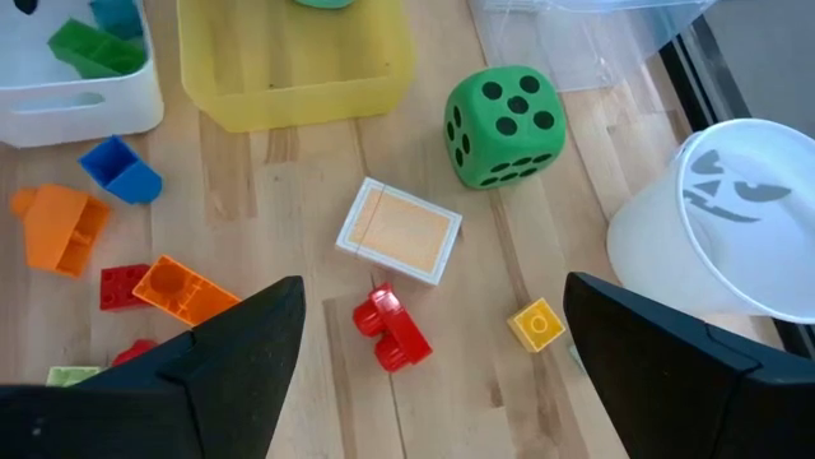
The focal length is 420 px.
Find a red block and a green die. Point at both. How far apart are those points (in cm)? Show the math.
Red block: at (383, 319), depth ≈ 31.5 cm
Green die: at (504, 119), depth ≈ 32.0 cm
Offset in the image plane ≈ 17.9 cm
Depth offset = 32.0 − 31.5 = 0.5 cm
Distance = √(offset in the image plane² + depth offset²) = √(17.9² + 0.5²) = 17.9 cm
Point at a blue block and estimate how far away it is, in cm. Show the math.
Location: (111, 161)
Edge pixels: (106, 189), (137, 157)
Span in the image = √((137 − 106)² + (189 − 157)²) = 45 px
True span ≈ 3.3 cm
Depth = focal length × true span / span in the image = 420 × 3.3 / 45 = 30.8 cm
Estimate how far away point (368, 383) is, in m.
0.33
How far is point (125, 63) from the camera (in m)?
0.34
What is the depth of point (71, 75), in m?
0.37
